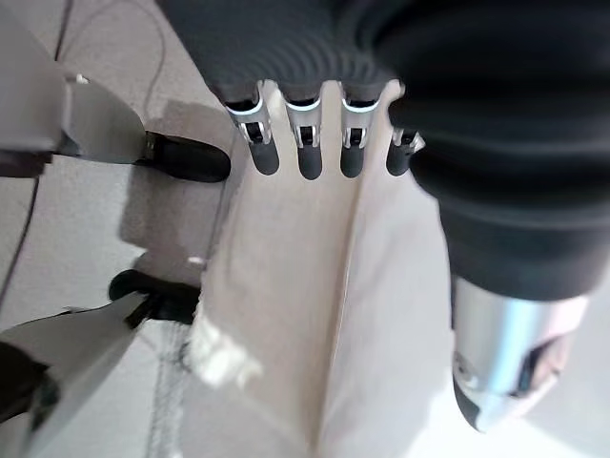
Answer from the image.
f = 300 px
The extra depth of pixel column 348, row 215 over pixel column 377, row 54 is 0.293 m.
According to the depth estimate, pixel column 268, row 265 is 0.404 m from the camera.
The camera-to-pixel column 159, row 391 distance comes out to 0.657 m.
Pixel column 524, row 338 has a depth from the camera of 0.091 m.
